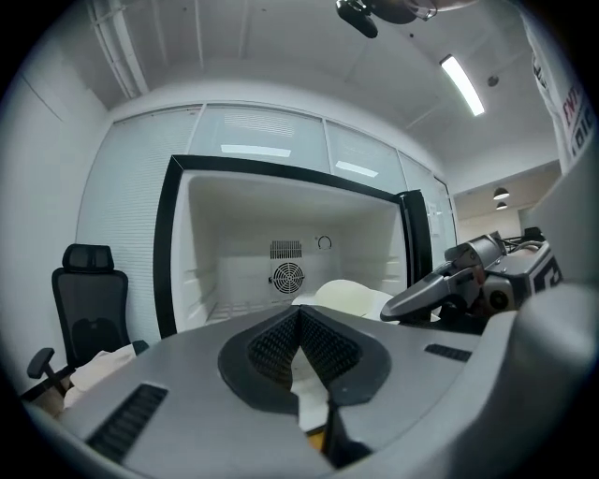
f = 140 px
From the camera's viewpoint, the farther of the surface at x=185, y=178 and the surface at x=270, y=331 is the surface at x=185, y=178.
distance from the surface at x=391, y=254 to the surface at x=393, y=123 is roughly 2.40 metres
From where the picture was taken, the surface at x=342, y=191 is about 0.19 metres away.
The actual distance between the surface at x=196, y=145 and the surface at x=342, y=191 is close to 1.10 metres.
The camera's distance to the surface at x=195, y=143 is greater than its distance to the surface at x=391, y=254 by 0.48 metres.
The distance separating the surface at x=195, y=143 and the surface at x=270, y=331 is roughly 1.20 metres.
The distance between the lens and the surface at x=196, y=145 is 0.74 metres.
